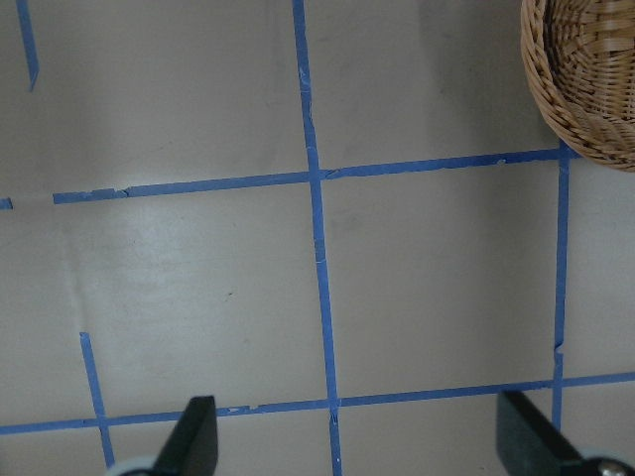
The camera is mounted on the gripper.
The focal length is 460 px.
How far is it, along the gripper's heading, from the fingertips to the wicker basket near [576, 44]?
~26.5 centimetres
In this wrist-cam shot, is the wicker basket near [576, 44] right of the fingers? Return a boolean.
true
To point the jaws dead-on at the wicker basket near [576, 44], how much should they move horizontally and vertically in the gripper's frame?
right by 21.2 centimetres; up by 19.9 centimetres
